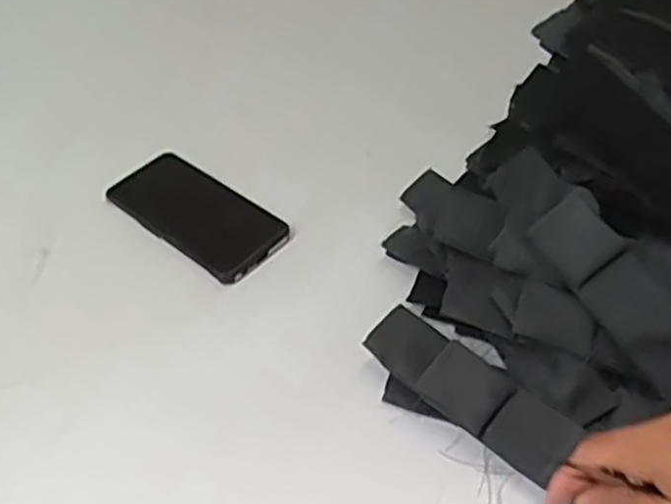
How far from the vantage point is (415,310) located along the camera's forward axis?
0.57 meters

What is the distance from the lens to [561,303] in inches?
20.18

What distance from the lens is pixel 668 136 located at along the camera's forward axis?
501mm

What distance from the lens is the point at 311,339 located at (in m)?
0.57

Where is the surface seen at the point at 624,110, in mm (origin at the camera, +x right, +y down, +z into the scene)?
(200, -98, 519)

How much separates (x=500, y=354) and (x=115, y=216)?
370mm

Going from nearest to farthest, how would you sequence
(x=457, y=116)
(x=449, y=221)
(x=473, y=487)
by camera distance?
(x=473, y=487) → (x=449, y=221) → (x=457, y=116)

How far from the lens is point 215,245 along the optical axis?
0.65 metres

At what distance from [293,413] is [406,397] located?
78 mm

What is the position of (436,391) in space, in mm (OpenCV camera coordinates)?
(67, 93, 500)

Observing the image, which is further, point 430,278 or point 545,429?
point 430,278

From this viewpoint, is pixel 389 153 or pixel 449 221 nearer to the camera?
pixel 449 221

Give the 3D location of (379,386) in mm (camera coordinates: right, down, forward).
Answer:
(31, 95, 534)

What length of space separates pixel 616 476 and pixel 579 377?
147mm

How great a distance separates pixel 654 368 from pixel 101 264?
0.44 metres

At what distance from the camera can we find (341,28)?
0.74 metres

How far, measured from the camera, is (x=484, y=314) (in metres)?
0.52

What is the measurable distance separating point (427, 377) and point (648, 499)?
0.624 ft

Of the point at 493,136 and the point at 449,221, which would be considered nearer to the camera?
the point at 449,221

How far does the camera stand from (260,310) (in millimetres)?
593

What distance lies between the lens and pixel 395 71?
0.74 meters

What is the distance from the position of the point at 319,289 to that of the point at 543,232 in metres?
0.19

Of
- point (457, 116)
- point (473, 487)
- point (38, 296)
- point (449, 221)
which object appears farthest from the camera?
point (457, 116)
